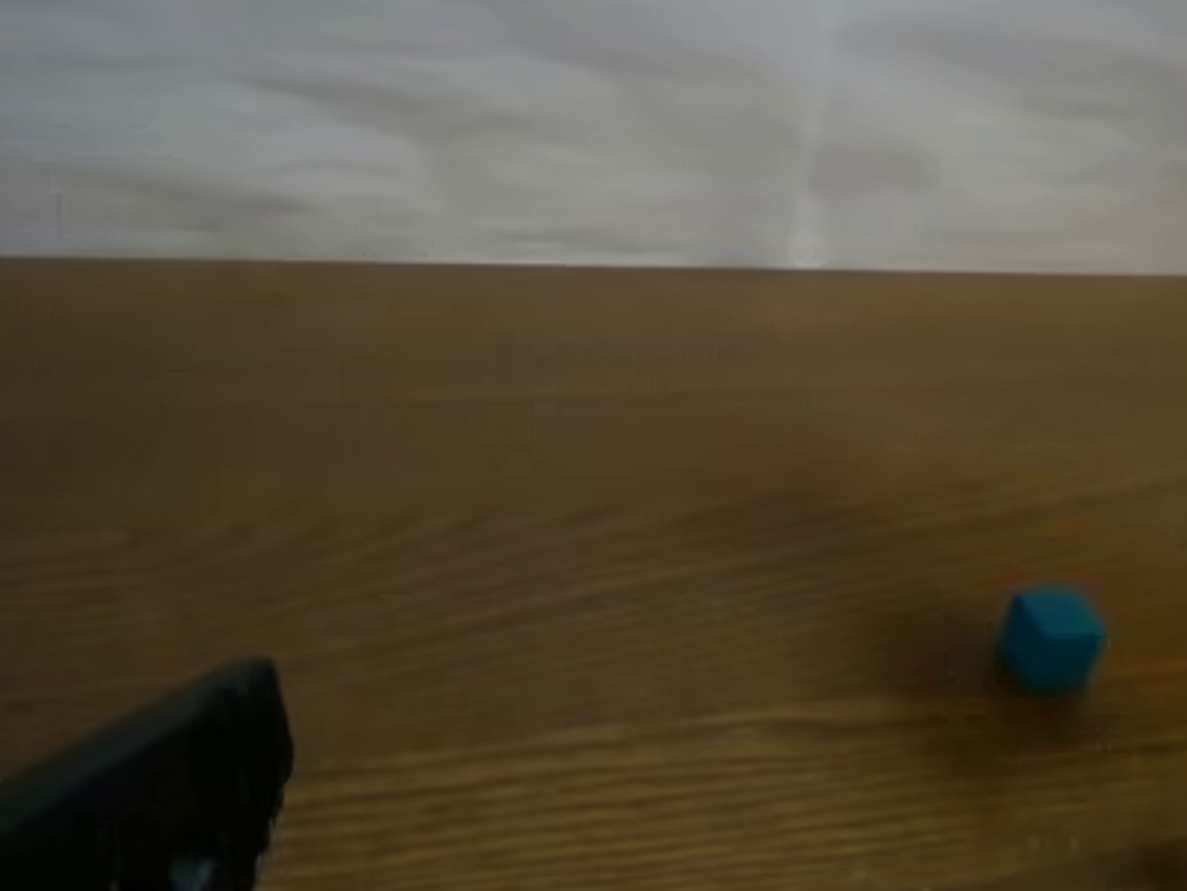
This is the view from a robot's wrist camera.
How wide is the small blue cube where the fingers would close on it in cm? Leave out the unit. -> 3.7
